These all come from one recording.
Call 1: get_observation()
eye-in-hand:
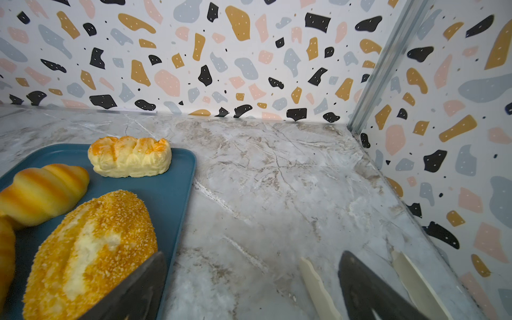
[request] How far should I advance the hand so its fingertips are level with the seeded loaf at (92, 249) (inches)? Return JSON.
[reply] {"result_in": 2}
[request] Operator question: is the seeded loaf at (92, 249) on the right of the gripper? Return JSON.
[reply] {"result": false}
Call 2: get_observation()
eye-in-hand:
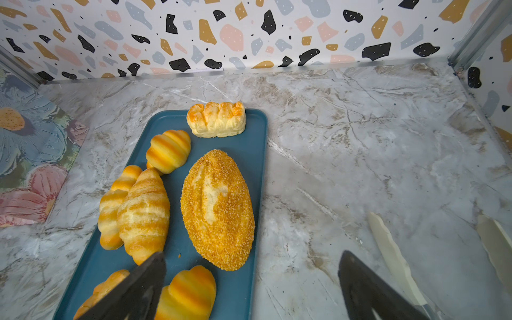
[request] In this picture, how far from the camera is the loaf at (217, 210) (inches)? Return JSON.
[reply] {"result_in": 9}
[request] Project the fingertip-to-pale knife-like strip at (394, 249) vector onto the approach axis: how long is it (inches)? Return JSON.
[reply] {"result_in": 3}
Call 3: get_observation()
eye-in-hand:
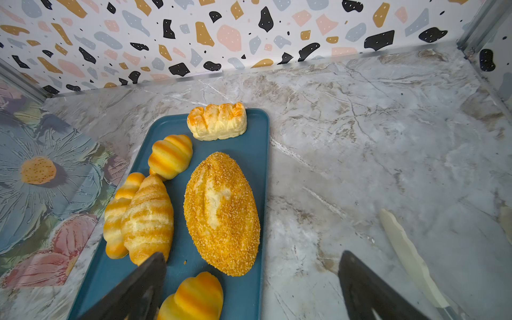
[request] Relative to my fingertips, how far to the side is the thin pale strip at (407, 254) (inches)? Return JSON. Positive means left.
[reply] {"left_in": -7}
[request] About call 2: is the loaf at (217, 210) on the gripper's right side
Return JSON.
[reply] {"result": false}
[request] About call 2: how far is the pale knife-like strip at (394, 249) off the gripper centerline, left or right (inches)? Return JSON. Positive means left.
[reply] {"left_in": -6}
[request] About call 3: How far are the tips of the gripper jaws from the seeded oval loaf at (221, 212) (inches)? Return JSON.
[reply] {"result_in": 5}
